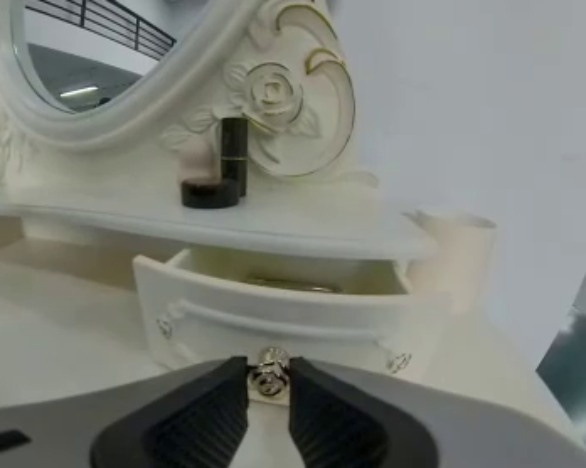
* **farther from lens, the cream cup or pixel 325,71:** Pixel 325,71.
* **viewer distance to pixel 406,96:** 245 mm.
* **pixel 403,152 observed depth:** 269 mm.
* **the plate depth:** Not visible.
